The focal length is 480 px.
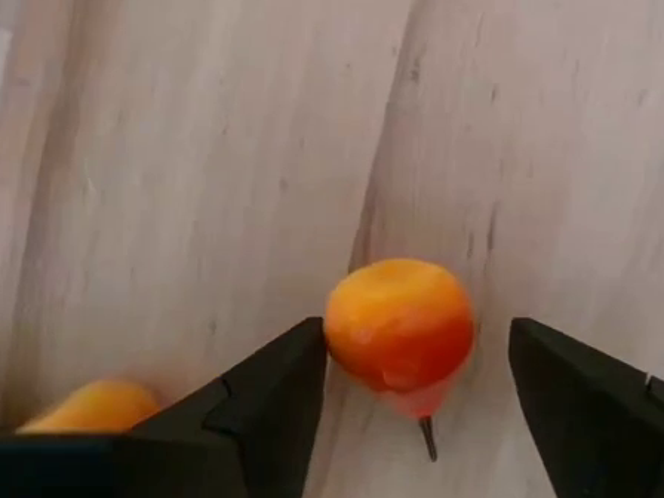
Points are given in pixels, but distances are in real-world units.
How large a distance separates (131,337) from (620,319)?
0.117m

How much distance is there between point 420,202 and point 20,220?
0.095 m

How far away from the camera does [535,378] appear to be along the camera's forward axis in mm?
88

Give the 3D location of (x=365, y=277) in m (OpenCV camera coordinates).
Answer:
(0.007, 0.006, 0.094)

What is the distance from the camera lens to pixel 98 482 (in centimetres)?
3.7

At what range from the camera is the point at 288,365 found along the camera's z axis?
8.0 cm

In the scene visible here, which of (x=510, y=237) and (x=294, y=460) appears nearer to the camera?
(x=294, y=460)

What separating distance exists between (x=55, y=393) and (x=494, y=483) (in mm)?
108

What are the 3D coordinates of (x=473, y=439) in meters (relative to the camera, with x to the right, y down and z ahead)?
(0.034, 0.046, 0.111)

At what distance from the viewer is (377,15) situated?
11.2 cm

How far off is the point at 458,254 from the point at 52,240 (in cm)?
9.6

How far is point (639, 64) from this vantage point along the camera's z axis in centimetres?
10.7

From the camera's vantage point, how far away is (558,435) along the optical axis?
0.080 meters

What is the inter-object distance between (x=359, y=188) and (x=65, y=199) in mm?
70

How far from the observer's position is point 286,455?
78 millimetres

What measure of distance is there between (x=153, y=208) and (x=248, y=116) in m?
0.031

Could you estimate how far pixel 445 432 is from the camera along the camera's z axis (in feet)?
0.367

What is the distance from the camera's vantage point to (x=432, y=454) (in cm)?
11.2

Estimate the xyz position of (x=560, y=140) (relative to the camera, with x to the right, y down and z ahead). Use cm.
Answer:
(5.4, -2.6, 10.9)

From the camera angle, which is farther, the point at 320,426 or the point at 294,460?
the point at 320,426
